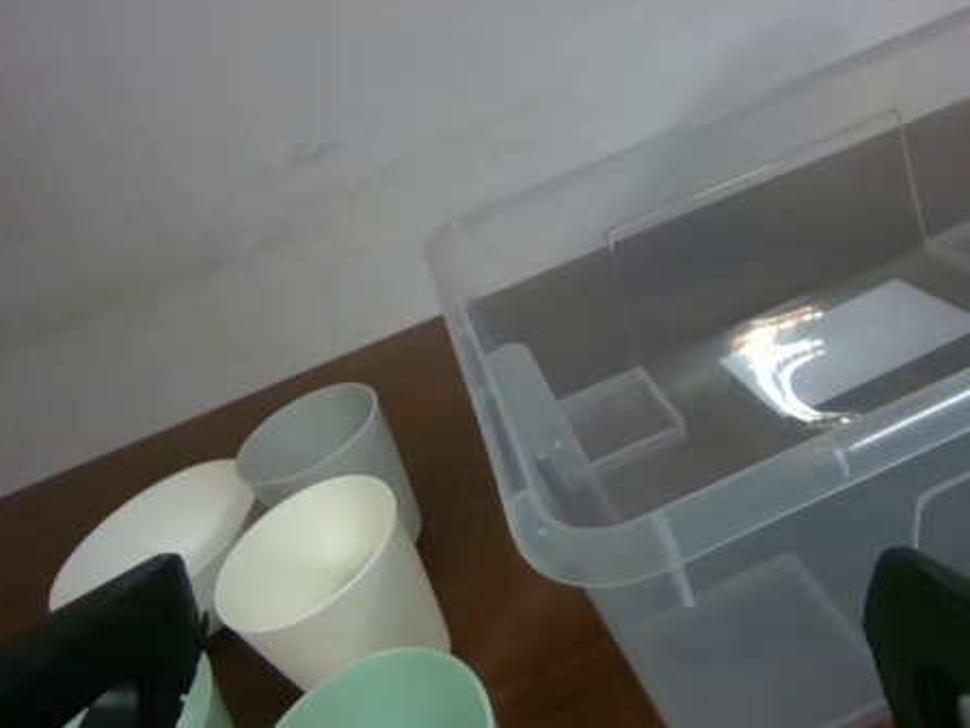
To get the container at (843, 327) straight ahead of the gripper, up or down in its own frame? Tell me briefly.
Move the gripper down.

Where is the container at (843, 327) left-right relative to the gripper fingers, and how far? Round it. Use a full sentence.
The arm's lateral step to align the jaws with the container at (843, 327) is 18 cm right.

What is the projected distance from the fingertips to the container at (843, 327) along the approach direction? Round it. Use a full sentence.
In the pointing direction, the distance still to close between the jaws and the container at (843, 327) is 30 cm.

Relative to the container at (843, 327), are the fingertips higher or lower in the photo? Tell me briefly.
In the photo, the fingertips appear lower than the container at (843, 327).

